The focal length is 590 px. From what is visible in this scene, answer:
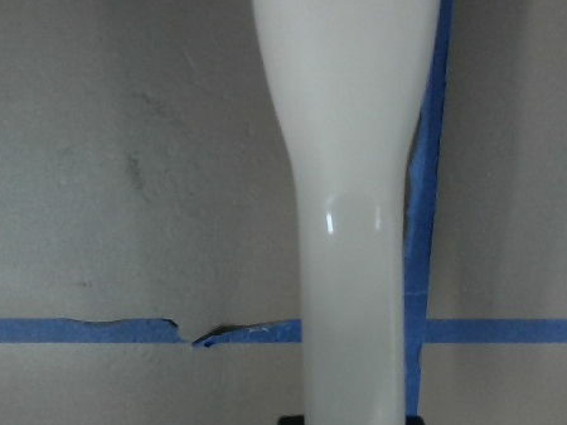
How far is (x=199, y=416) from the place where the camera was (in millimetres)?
223

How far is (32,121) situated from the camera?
18.7 centimetres

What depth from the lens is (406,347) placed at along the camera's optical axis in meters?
0.209

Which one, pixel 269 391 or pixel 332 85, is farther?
pixel 269 391

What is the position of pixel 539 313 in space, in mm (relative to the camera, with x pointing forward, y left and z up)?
(203, -91, -36)

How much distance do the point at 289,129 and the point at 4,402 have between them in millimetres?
170

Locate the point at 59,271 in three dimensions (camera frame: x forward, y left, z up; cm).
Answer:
(20.4, 7.7, -2.1)

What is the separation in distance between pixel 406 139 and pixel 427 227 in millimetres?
72

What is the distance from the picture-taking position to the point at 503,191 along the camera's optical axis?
188mm

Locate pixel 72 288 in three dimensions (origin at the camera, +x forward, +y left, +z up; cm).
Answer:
(20.6, 7.4, -2.7)

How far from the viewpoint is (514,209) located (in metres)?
0.190

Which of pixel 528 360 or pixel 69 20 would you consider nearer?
pixel 69 20

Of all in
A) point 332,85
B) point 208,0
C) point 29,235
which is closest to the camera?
point 332,85

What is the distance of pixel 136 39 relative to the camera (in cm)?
17.7

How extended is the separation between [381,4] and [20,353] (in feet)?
0.583

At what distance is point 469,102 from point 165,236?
0.350 ft

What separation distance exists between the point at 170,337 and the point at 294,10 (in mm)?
133

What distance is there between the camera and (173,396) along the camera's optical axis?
0.722ft

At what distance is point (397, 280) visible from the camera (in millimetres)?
128

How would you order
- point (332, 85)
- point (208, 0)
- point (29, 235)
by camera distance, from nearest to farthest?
point (332, 85), point (208, 0), point (29, 235)

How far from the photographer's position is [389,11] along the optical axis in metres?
0.120

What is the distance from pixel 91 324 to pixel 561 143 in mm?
171

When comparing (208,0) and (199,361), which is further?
(199,361)
